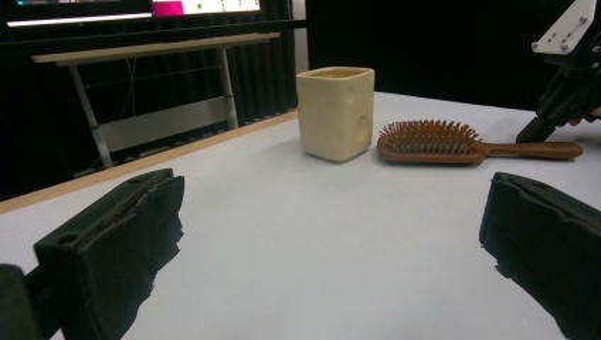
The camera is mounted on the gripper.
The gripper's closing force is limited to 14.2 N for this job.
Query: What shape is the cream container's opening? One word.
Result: Square
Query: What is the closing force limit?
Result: The closing force limit is 14.2 N.
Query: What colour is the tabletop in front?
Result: White
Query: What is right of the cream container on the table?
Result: It is a wooden hairbrush.
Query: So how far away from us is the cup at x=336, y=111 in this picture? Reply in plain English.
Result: Roughly 370 mm.
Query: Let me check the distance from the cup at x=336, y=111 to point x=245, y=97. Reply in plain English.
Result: It comes to 2226 mm.
